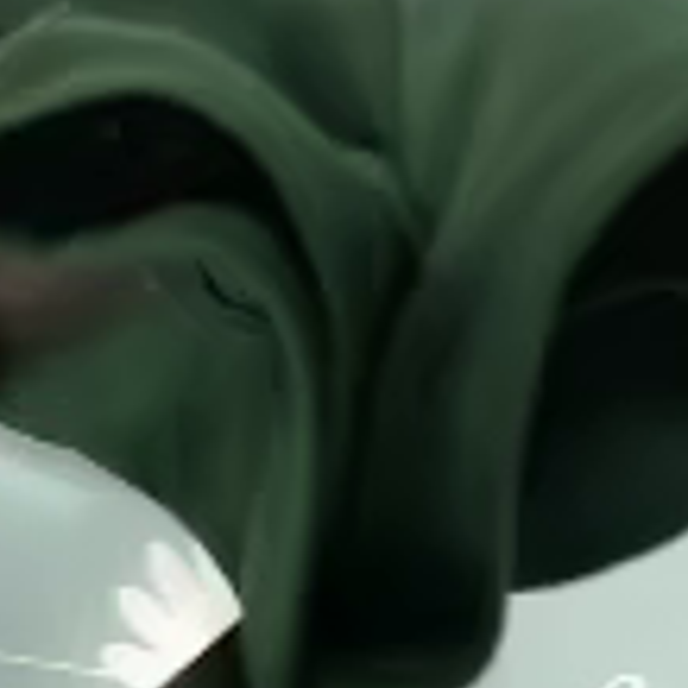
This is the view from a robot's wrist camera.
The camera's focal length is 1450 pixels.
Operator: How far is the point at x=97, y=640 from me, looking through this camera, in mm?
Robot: I'd estimate 477 mm.
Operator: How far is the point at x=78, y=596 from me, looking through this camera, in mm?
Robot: I'd estimate 481 mm.
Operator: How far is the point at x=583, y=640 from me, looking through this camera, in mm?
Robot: I'd estimate 403 mm.
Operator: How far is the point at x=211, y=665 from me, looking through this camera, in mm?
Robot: I'd estimate 170 mm.
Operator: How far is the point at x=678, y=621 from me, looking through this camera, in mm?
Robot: I'd estimate 391 mm.
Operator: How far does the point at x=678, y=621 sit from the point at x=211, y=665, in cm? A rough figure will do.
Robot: They're about 25 cm apart.
